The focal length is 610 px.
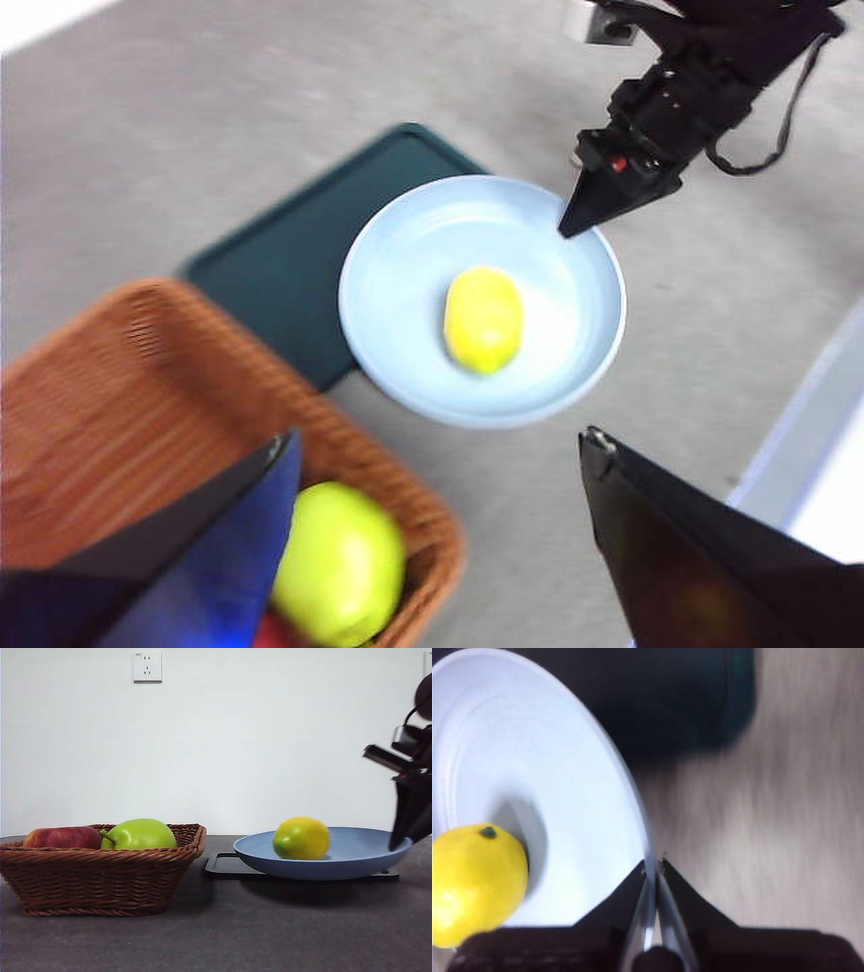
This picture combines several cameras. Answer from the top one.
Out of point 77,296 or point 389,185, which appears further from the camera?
point 389,185

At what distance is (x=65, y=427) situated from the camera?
415 mm

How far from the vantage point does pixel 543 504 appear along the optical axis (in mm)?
412

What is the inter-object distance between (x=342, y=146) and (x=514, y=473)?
1.134ft

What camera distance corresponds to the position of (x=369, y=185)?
55.3 cm

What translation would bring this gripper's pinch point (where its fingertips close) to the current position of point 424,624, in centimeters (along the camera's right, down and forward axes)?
(-0.9, 13.0, 18.9)

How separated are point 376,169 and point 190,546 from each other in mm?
511

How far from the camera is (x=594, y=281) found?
473mm

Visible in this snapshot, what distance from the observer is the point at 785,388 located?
46.2cm

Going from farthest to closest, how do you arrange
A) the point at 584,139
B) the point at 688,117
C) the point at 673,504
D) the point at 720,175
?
the point at 720,175
the point at 584,139
the point at 688,117
the point at 673,504

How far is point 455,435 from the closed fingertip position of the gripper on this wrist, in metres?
0.306

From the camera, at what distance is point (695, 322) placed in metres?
0.489

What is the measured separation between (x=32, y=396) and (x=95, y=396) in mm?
38

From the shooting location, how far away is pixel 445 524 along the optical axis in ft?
1.132

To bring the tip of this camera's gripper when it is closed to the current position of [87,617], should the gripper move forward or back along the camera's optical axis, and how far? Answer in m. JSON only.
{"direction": "back", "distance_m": 0.069}

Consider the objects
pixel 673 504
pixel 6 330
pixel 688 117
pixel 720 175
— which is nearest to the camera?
pixel 673 504

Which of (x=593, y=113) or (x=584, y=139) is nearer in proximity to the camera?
(x=584, y=139)

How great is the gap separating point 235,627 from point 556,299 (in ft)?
1.326

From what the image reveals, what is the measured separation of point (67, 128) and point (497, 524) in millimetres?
534

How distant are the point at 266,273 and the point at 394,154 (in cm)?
17.1

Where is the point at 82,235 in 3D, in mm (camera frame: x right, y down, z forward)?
(-303, -75, 519)

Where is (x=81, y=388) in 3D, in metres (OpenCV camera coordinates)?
(-0.243, 0.043, 0.416)

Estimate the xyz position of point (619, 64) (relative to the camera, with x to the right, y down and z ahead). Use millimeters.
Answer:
(190, -278, 656)

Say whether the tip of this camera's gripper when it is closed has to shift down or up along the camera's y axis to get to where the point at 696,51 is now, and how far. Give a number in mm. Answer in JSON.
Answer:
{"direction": "up", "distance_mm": 186}

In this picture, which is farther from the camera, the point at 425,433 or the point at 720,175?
the point at 720,175

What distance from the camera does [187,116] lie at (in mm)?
596

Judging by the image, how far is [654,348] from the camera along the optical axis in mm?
476
